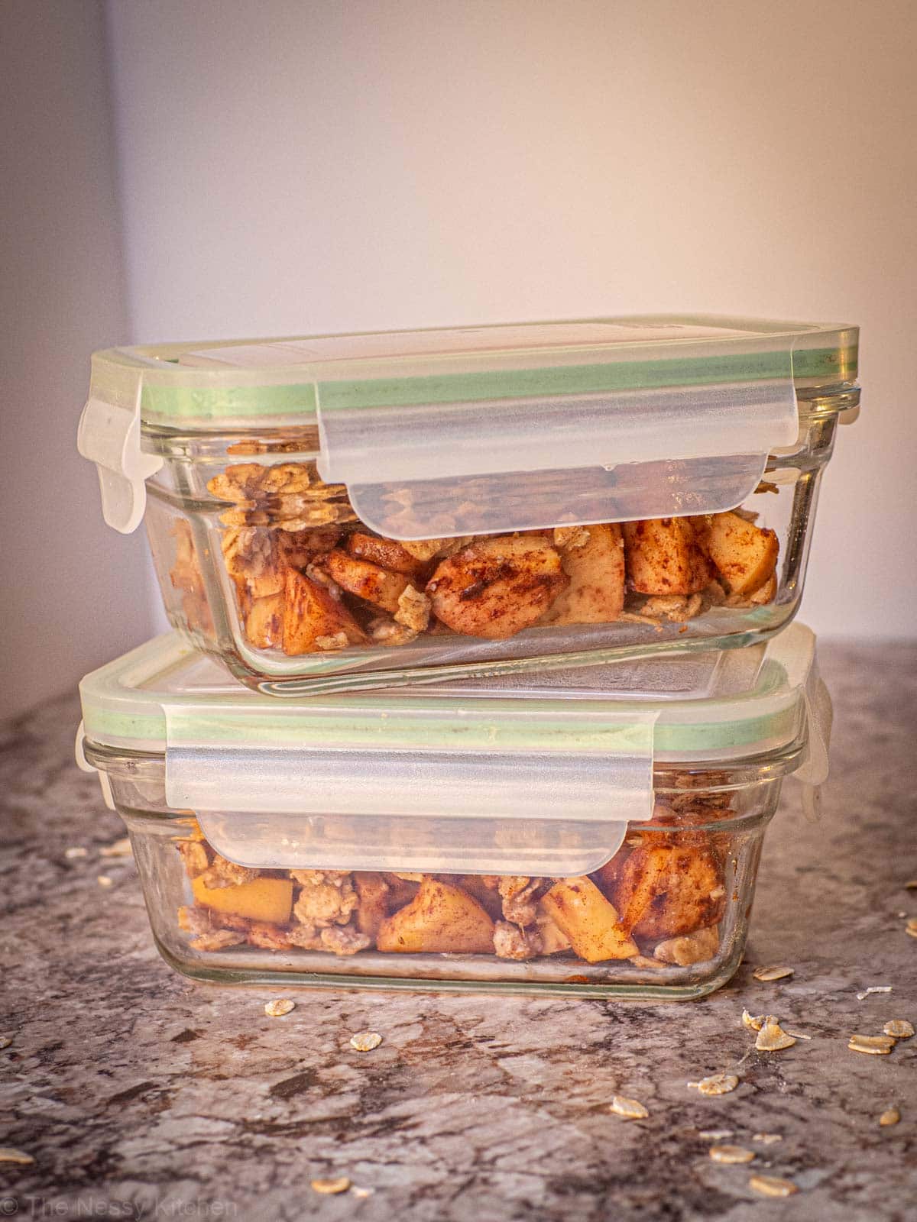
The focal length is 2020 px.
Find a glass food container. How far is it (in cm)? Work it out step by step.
Pixel: (471, 488)
Edges: (104, 512), (819, 476)
Span in the image = √((819 - 104)² + (512 - 476)²) = 716 px
True span ≈ 15.4 cm
Depth = focal length × true span / span in the image = 2020 × 15.4 / 716 = 43.4 cm
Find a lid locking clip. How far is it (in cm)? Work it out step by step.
Pixel: (118, 455)
Edges: (113, 388), (128, 533)
Span in the image = √((128 - 113)² + (533 - 388)²) = 146 px
True span ≈ 3.2 cm
Depth = focal length × true span / span in the image = 2020 × 3.2 / 146 = 44.3 cm
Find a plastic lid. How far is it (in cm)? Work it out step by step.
Pixel: (509, 415)
Edges: (87, 408), (845, 384)
Span in the image = √((845 - 87)² + (408 - 384)²) = 758 px
True span ≈ 16.1 cm
Depth = focal length × true span / span in the image = 2020 × 16.1 / 758 = 42.9 cm
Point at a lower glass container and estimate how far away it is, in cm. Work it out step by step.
Pixel: (470, 916)
Edges: (147, 907), (753, 897)
Span in the image = √((753 - 147)² + (907 - 897)²) = 606 px
True span ≈ 13.6 cm
Depth = focal length × true span / span in the image = 2020 × 13.6 / 606 = 45.3 cm
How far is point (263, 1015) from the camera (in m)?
0.457
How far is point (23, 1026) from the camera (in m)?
0.459
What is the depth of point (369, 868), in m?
0.445
